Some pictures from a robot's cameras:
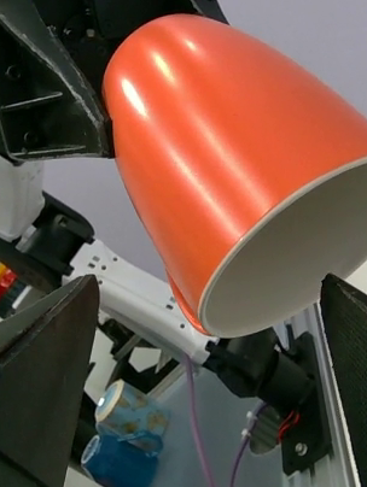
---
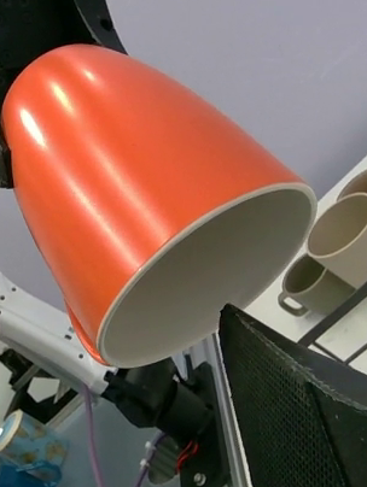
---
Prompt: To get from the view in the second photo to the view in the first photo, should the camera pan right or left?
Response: left

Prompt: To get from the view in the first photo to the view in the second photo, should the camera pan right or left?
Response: right

